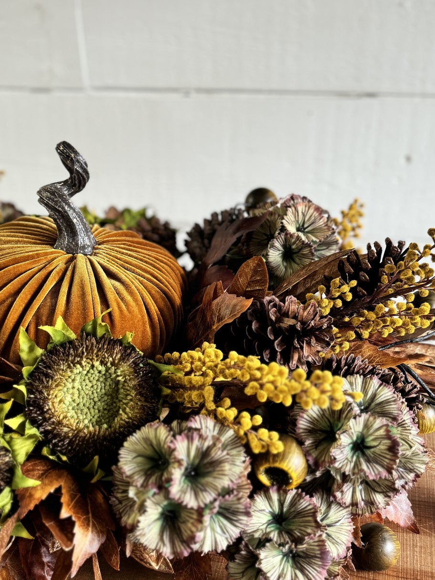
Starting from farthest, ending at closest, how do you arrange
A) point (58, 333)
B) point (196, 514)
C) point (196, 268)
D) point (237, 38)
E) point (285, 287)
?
point (237, 38), point (196, 268), point (285, 287), point (58, 333), point (196, 514)

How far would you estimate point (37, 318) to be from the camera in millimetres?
440

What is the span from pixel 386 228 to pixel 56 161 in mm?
548

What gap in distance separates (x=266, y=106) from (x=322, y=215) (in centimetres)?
56

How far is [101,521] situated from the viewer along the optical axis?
391mm

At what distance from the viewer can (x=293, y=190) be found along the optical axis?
1.10 meters

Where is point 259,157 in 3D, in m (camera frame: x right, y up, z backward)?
(0.06, 0.20, -1.09)

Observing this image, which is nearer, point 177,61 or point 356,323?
point 356,323

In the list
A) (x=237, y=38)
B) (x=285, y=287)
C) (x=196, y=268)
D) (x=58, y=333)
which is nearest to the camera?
(x=58, y=333)

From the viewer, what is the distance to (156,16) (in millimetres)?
1011

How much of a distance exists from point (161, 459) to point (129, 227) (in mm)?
331

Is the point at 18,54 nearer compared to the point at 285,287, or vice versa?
the point at 285,287

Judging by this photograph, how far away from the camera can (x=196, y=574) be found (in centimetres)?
42

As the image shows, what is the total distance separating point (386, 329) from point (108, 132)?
776 mm

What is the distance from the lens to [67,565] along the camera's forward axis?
0.40 meters

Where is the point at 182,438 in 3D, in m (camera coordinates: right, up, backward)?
(-0.02, -0.08, -0.36)

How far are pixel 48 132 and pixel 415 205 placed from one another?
60cm

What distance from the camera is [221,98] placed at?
3.46 ft

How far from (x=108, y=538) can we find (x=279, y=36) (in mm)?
788

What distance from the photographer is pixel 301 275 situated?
482 millimetres

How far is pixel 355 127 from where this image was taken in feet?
3.43

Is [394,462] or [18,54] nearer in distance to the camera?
[394,462]

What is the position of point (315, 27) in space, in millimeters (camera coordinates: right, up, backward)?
(133, 359, -983)
